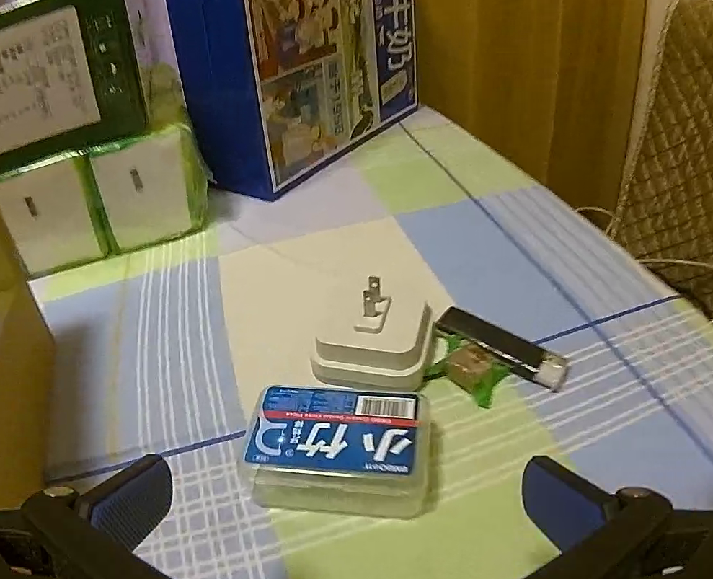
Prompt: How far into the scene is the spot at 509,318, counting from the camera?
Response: 0.336 m

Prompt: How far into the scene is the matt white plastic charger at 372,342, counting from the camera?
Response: 0.284 m

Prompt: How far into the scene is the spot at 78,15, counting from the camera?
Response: 0.312 m

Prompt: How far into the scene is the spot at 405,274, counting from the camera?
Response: 0.378 m

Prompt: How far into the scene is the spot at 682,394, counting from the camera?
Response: 0.274 m

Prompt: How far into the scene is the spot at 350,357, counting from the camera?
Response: 0.287 m

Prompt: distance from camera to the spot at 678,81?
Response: 0.672 m

